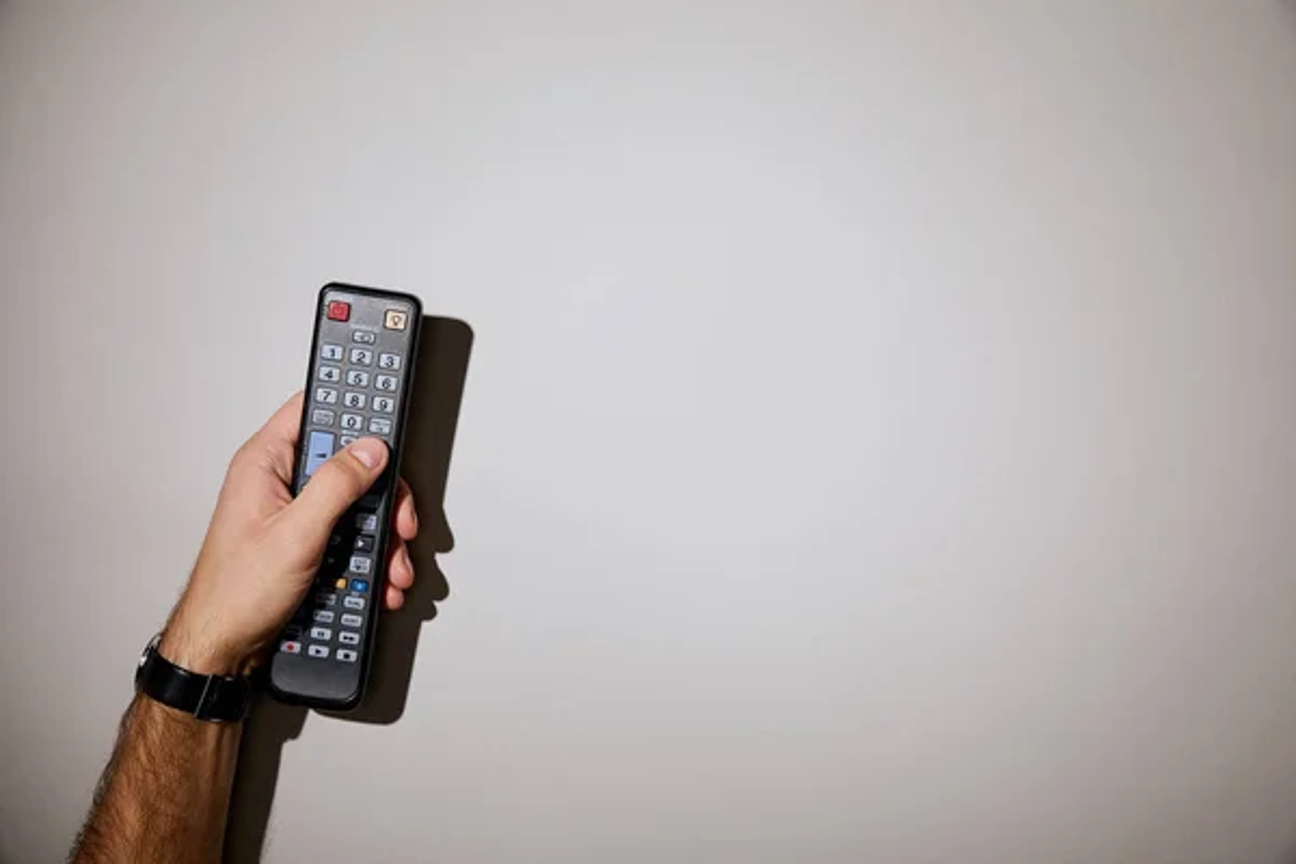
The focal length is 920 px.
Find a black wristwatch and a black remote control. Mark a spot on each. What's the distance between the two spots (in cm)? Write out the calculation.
Black wristwatch: pixel (193, 687), depth ≈ 47.9 cm
Black remote control: pixel (361, 534), depth ≈ 48.3 cm
Gap across the image ≈ 11.7 cm
Depth gap = 48.3 - 47.9 = 0.4 cm
Straight-line distance = sqrt(gap across the image^2 + depth gap^2) = sqrt(11.7^2 + 0.4^2) = 11.7 cm
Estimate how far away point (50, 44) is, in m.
0.505
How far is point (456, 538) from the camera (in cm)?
51.5
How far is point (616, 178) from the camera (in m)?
0.492
